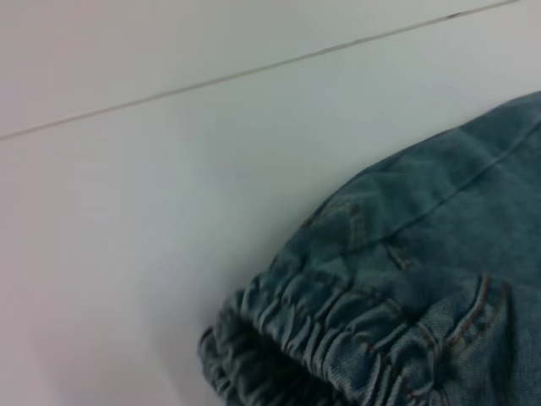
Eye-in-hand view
<question>In this image, which is closer: pixel (x=303, y=216) or pixel (x=412, y=52)? Return JSON.</question>
<answer>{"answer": "pixel (x=303, y=216)"}</answer>
<question>what's the real distance pixel (x=412, y=52) to pixel (x=303, y=216)
In centimetres, please. Return JSON.</question>
<answer>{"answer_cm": 20.4}</answer>
<question>Answer this for the image: pixel (x=46, y=176) closer to the camera than pixel (x=62, y=57)? Return JSON.</question>
<answer>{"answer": true}</answer>
<question>How far off is pixel (x=222, y=63) from whoever took this picture? In centimetres, please. Return JSON.</question>
<answer>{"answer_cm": 38.6}</answer>
<question>checking depth order, pixel (x=98, y=296) or pixel (x=533, y=22) nearer the camera? Return JSON.</question>
<answer>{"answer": "pixel (x=98, y=296)"}</answer>
